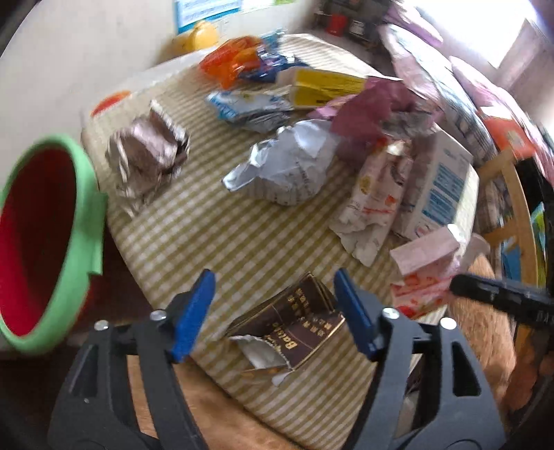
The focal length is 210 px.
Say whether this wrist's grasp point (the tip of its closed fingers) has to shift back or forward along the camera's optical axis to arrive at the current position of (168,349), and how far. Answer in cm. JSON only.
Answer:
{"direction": "back", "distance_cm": 7.5}

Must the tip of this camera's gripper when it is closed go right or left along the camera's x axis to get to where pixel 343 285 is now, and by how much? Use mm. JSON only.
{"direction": "right", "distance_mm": 33}

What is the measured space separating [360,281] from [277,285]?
7.3cm

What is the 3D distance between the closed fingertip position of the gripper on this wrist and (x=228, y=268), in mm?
44

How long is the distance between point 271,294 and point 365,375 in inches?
4.52

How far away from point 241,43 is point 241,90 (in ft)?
0.264

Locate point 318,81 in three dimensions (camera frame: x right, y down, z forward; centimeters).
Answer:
(4.9, -15.5, 20.5)

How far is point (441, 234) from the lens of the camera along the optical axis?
0.129m

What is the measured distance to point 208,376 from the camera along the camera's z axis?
4.86 inches

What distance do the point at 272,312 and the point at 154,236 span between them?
109 mm

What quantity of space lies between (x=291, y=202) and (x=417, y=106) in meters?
0.165

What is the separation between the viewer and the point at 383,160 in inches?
6.24

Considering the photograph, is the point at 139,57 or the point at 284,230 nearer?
the point at 284,230

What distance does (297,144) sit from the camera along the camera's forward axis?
0.488 feet

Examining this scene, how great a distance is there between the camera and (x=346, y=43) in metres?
1.548

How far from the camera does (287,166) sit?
14.8 centimetres

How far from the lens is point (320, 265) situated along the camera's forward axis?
0.557 feet

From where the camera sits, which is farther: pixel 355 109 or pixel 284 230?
pixel 284 230

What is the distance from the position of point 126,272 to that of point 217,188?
112mm

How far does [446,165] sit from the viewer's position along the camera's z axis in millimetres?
146

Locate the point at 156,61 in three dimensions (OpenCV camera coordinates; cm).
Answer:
(-34.6, -45.3, 42.2)

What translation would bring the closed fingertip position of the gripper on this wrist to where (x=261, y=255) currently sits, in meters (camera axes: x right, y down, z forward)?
(-0.011, -0.006, 0.034)

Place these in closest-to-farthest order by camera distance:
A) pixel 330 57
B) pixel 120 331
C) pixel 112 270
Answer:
1. pixel 120 331
2. pixel 112 270
3. pixel 330 57

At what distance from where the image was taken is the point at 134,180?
135 mm

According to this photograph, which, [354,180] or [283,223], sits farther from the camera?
[354,180]

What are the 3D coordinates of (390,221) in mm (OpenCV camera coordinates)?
(102, 4, 169)

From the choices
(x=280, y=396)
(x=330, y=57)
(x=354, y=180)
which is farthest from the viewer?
(x=330, y=57)
